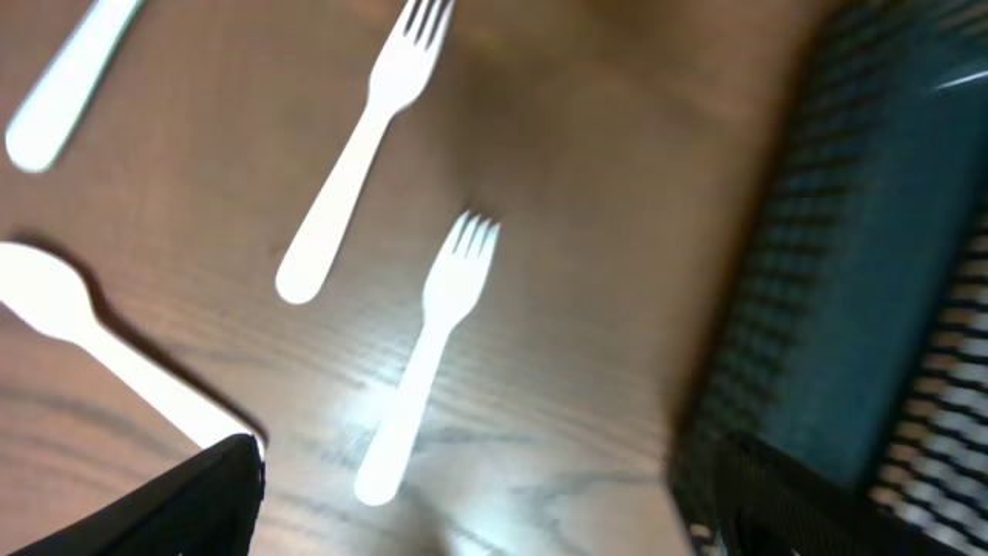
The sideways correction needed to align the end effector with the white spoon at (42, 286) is nine inches to the left.
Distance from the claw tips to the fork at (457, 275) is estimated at seven inches.
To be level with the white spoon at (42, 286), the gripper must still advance six inches.
